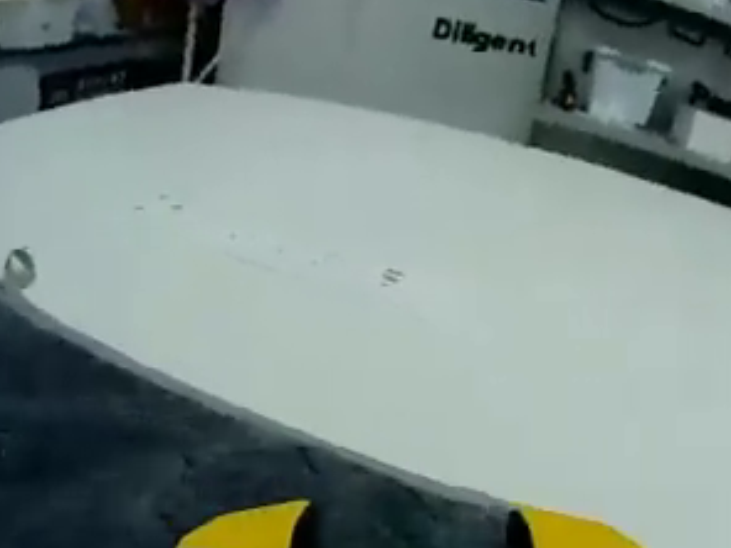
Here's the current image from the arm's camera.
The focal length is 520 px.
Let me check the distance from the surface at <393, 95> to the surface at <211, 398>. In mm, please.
About 2504 mm
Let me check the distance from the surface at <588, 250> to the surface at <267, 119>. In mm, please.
About 518 mm
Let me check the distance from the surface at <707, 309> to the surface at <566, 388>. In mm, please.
About 216 mm
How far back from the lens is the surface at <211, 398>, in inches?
About 9.2 in
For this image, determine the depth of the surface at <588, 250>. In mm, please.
About 457 mm
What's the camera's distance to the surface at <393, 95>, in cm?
About 253.6 cm
